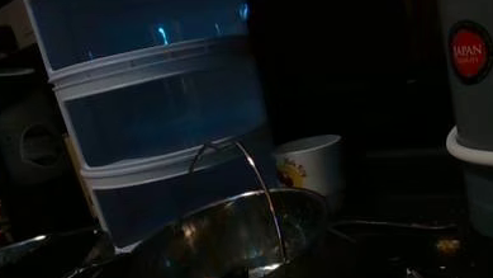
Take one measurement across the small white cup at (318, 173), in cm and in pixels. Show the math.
True span ≈ 7.6 cm
Endpoints: (277, 177), (343, 171)
Apparent span = √((343 - 277)² + (177 - 171)²) = 66 px
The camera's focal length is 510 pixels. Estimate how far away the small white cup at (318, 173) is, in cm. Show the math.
Distance = focal length × true span / apparent span = 510 × 7.6 / 66 = 58.7 cm
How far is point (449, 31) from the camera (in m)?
0.396
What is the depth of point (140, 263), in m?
0.362
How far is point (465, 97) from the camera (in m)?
0.405
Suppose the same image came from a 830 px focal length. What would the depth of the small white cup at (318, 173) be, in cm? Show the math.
Distance = focal length × true span / apparent span = 830 × 7.6 / 66 = 95.6 cm
